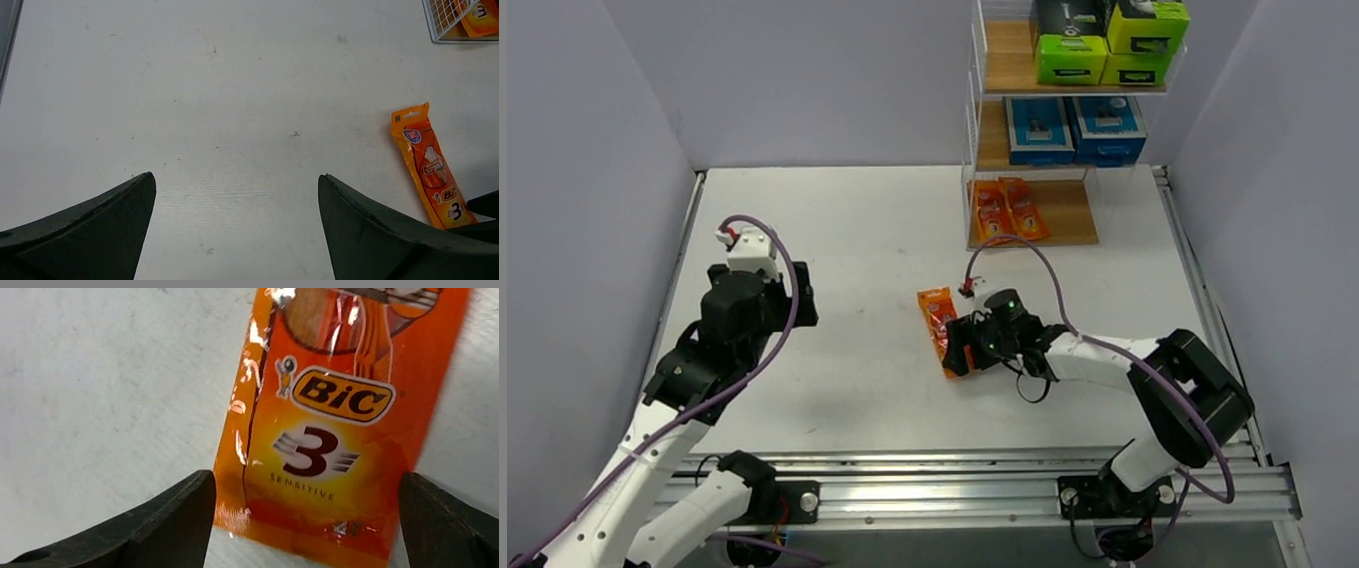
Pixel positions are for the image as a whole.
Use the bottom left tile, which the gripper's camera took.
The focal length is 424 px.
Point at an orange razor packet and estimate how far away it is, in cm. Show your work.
Location: (337, 369)
Endpoints: (252, 309), (445, 373)
Size in the image = √((445 - 252)² + (373 - 309)²) = 203 px
Actual size ≈ 6.7 cm
Distance from the camera = focal length · actual size / size in the image = 424 · 6.7 / 203 = 14.0 cm
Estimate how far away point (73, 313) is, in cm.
20.2
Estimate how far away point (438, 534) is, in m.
0.10
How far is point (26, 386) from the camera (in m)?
0.22
